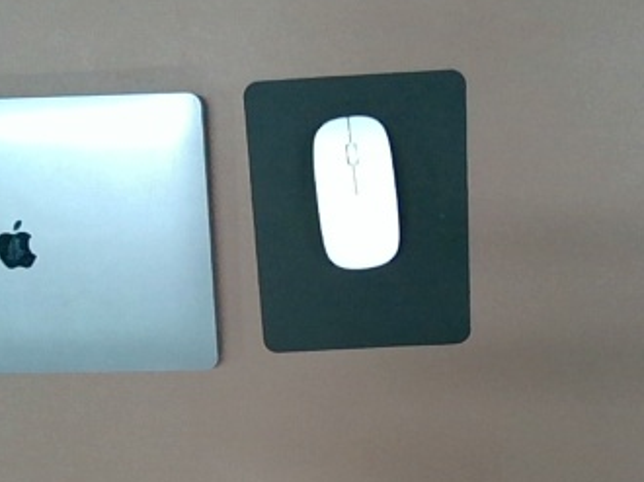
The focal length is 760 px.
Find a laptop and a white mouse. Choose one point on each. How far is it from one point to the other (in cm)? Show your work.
Laptop: at (4, 233), depth ≈ 57.5 cm
White mouse: at (356, 178), depth ≈ 54.6 cm
Difference across the image ≈ 27.0 cm
Depth difference = 57.5 - 54.6 = 2.9 cm
Total distance = √(difference across the image² + depth difference²) = √(27.0² + 2.9²) = 27.2 cm
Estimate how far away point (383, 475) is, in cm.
62.9
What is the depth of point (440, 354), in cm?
60.5
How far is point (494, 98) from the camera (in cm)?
55.9
